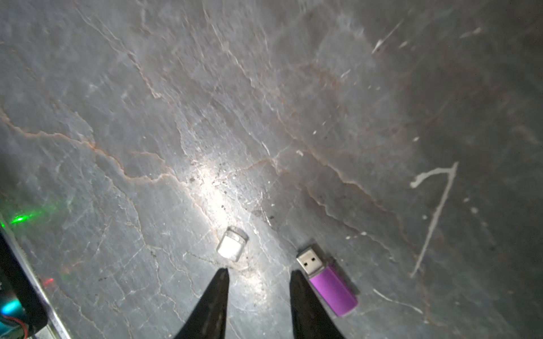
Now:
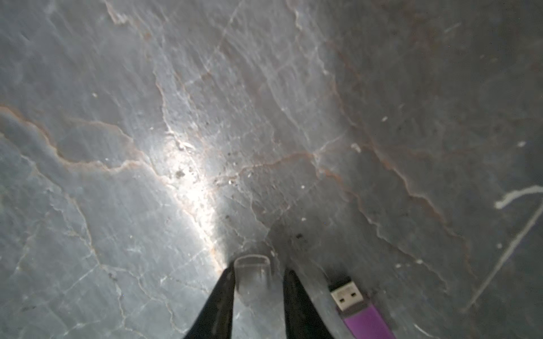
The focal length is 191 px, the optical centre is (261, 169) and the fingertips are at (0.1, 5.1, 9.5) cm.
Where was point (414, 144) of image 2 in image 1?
[338, 147]
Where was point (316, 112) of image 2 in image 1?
[270, 133]
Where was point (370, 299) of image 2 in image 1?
[328, 264]
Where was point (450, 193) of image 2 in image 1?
[373, 179]
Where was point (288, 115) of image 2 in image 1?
[253, 136]
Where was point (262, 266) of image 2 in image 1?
[247, 242]
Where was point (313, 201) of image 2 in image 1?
[277, 191]
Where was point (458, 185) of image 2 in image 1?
[377, 172]
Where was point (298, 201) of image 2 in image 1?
[267, 192]
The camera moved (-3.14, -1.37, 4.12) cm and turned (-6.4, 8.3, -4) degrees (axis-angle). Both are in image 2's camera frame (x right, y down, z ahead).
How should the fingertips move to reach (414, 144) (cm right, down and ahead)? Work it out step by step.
In image 1: (338, 147)
Lens distortion: small
Corrected for the turn = (338, 147) rotated by (6.4, -8.3, 4) degrees = (310, 131)
Shift in x = 310 - 414 = -104 px
Pixels from centre = 310 - 261 = 49 px
Depth = (focal length * move right - pixels from centre * move ahead) / shift = (191 * (-3.14) - 49 * 4.12) / (-104) = (-599.74 - 201.88) / (-104) = -801.62 / (-104) = 7.7 cm
Right of the camera = (x - centre x) * depth / focal length = (414 - 261) * 7.7 / 191 = 6.2 cm
Down from the camera = (y - centre y) * depth / focal length = (144 - 169) * 7.7 / 191 = -1.0 cm
From the fingertips = (right, down, depth) - fingertips = (6.2, -1.0, 7.7) - (0.1, 5.1, 9.5) = (6.1, -6.1, -1.8) cm
Between the fingers? no
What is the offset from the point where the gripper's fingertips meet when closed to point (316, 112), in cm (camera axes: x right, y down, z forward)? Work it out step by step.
In image 1: (270, 133)
Lens distortion: small
Corrected for the turn = (270, 133) rotated by (6.4, -8.3, 4) degrees = (245, 110)
Shift in x = 245 - 316 = -71 px
Pixels from centre = 245 - 261 = -16 px
Depth = (focal length * move right - pixels from centre * move ahead) / shift = (191 * (-3.14) - (-16) * 4.12) / (-71) = (-599.74 - (-65.92)) / (-71) = -533.82 / (-71) = 7.5 cm
Right of the camera ~ 2.1 cm
Down from the camera ~ -2.1 cm
From the fingertips = (right, down, depth) - fingertips = (2.1, -2.1, 7.5) - (0.1, 5.1, 9.5) = (2.0, -7.2, -2.0) cm
Between the fingers? no
